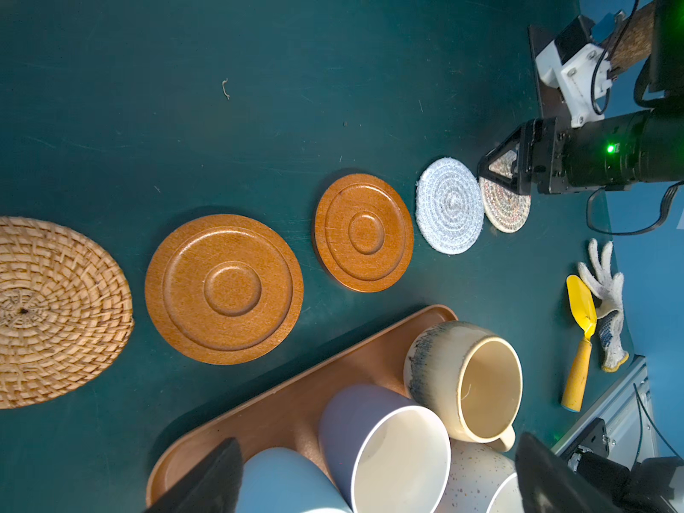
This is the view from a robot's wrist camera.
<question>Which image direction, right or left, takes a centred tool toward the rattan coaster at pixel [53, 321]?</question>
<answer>left</answer>
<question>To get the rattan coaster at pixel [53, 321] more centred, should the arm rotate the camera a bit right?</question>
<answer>no</answer>
